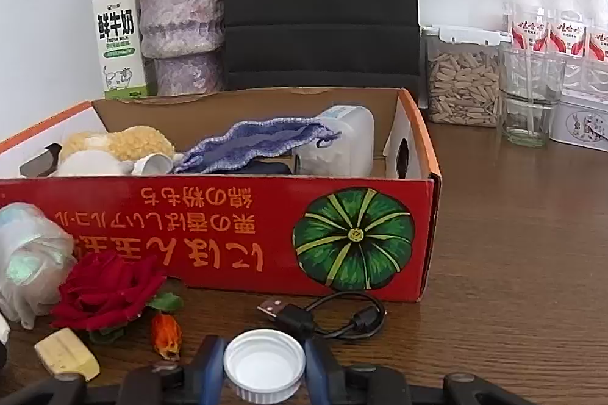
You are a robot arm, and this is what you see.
Q1. teleop here, will the purple cloth @ (248, 141) fit between the pads at 1 centimetre open?
A1. no

Q2. Depth to the pale yellow block @ (61, 351), please. No need to be exact. Say it as you would aloud.
A2. twenty centimetres

Q3. Estimate the physical length of the purple cloth @ (248, 141) from the picture. No need to be exact. Say it as you would aloud.
A3. eight centimetres

Q4. What's farther from the viewpoint: the white plastic bottle cap @ (261, 361) or the purple cloth @ (248, 141)?
A4. the purple cloth

Q5. Find the distance between the box @ (275, 235) and the camera. No need to be exact. Say it as you would aloud.
A5. twenty-two centimetres

